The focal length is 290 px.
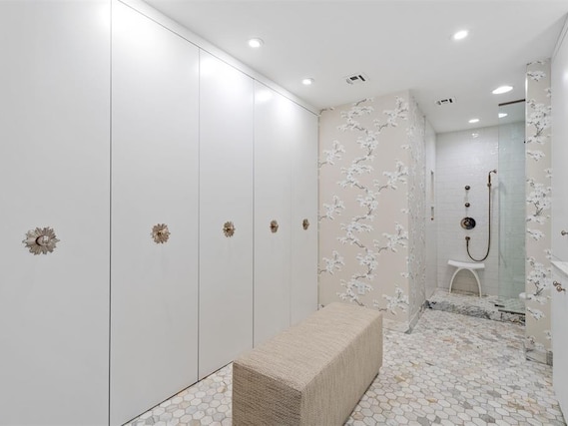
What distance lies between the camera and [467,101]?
3442mm

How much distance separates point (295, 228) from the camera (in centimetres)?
329

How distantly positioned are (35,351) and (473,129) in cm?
551

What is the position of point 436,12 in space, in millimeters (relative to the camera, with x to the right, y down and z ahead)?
(969, -1278, 1906)

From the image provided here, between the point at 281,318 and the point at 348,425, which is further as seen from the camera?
the point at 281,318

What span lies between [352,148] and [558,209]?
188 centimetres

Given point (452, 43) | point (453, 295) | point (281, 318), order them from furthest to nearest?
point (453, 295)
point (281, 318)
point (452, 43)

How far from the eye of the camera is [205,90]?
2.19 meters

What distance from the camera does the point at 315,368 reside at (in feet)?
5.07

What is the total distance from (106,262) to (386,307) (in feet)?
9.19

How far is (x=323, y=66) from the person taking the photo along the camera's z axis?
2.61m

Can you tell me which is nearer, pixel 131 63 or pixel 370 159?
pixel 131 63

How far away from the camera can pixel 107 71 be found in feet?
5.31

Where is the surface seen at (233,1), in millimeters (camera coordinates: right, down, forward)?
(-316, -1303, 1800)

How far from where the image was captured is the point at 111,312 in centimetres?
163

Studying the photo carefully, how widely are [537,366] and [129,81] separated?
372 cm

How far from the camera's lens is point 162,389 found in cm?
191

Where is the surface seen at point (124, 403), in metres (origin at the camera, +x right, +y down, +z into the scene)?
(-0.95, 1.13, 1.71)

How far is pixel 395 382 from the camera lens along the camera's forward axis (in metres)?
2.24

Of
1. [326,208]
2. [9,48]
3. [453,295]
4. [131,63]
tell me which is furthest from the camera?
[453,295]

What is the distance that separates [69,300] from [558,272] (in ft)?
9.03

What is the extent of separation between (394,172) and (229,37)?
6.89 feet

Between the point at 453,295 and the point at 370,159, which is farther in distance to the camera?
the point at 453,295
